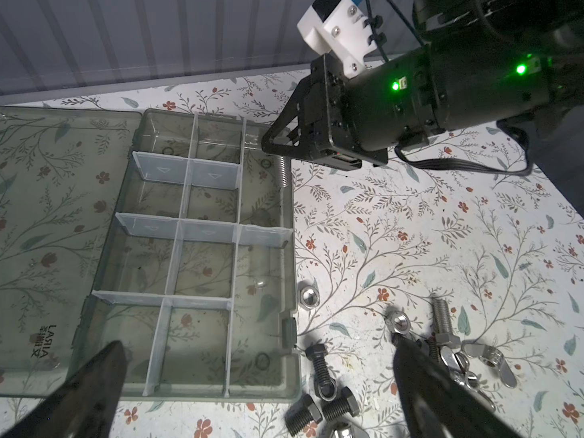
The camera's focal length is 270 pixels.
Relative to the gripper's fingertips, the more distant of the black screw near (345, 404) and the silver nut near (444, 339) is the silver nut.
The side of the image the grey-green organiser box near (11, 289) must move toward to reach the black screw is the right.
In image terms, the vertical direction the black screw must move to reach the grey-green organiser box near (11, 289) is up.
